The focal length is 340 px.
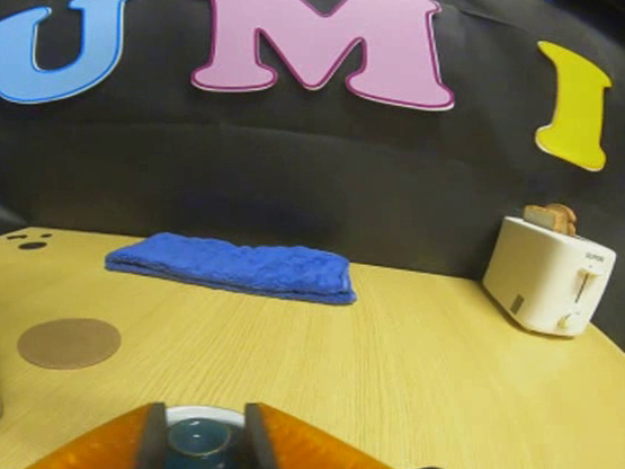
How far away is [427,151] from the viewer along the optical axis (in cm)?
50.6

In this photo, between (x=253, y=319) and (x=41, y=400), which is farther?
(x=253, y=319)

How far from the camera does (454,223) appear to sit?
55.9cm

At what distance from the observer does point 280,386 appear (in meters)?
0.236

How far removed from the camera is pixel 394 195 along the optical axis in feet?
1.782

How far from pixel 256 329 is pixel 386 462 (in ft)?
0.655

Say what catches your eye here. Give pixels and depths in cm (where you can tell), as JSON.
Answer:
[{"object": "white toaster", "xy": [547, 274]}, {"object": "wooden table", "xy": [438, 373], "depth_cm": 29.1}, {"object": "round brown coaster", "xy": [68, 343], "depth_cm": 22.2}, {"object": "folded blue towel", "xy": [233, 268], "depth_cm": 45.3}, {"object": "dark blue teacup lid", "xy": [202, 447], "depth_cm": 9.8}]

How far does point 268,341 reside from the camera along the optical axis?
11.94 inches

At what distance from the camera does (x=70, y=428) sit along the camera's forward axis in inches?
5.17

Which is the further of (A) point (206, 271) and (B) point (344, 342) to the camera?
(A) point (206, 271)

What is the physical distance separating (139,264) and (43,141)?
378 millimetres

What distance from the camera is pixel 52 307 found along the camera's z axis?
0.276 meters

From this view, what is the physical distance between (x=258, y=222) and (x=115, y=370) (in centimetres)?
39.2

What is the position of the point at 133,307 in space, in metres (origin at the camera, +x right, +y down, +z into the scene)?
(-0.188, 0.085, 0.318)

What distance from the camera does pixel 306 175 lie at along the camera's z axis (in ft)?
1.741

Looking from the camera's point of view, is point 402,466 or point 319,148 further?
point 319,148

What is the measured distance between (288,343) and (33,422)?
23.4 cm

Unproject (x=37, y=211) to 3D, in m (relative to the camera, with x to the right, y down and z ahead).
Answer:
(-0.552, -0.086, 0.538)
